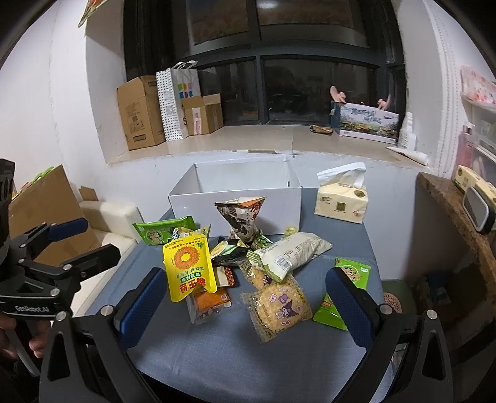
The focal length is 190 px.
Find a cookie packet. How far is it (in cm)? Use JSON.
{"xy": [278, 307], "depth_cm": 25.9}
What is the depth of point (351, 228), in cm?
42.6
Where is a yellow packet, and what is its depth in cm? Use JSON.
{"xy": [186, 256], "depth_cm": 31.4}
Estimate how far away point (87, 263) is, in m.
0.099
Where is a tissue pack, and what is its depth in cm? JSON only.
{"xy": [338, 200], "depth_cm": 42.7}
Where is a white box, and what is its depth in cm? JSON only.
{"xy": [205, 183], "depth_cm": 59.9}
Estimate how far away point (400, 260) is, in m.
0.659
